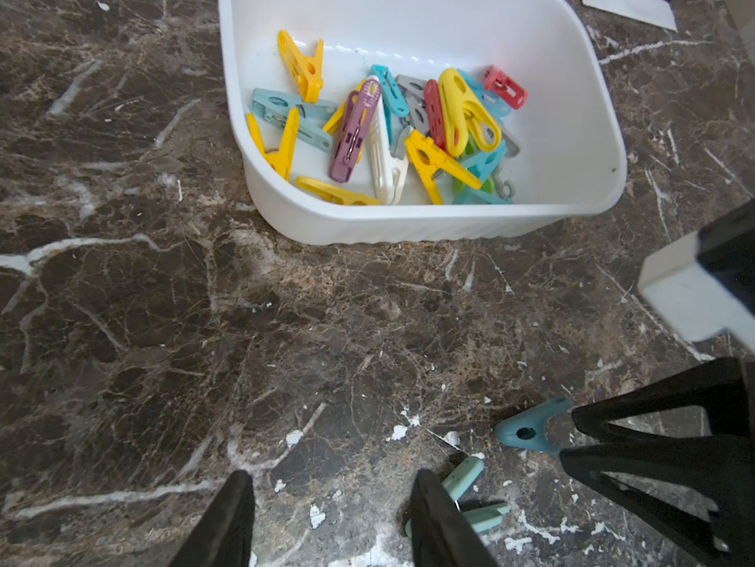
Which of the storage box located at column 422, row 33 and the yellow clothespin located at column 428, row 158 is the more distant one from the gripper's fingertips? The storage box
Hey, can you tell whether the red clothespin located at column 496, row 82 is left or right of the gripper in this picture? Right
